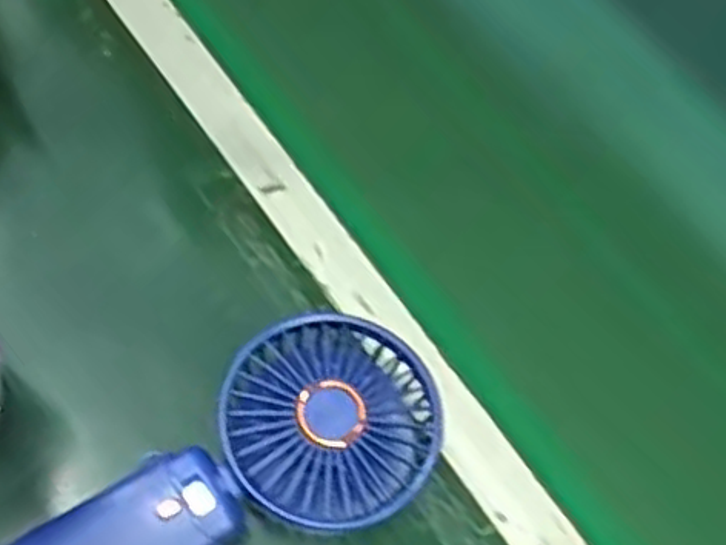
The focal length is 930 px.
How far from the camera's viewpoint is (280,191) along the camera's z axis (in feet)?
1.542

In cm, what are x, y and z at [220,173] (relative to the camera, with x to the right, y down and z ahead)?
(-7.1, -4.9, 46.0)

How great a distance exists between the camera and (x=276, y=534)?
397mm

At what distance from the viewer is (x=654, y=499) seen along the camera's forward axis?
1.764ft

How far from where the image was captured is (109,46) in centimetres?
48.0

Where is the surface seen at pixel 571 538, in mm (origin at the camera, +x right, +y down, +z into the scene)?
(89, 116, 419)

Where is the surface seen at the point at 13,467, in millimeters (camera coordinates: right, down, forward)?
(-154, 86, 388)

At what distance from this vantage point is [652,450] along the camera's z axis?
543 mm

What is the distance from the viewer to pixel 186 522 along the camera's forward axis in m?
0.355

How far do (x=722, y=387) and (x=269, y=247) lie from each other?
266 mm

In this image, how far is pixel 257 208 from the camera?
456mm

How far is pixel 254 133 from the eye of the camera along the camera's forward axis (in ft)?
1.573

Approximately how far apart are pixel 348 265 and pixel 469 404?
88 millimetres

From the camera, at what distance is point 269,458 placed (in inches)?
14.17

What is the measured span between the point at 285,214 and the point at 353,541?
0.530 feet

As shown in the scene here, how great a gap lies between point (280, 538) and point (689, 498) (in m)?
0.250
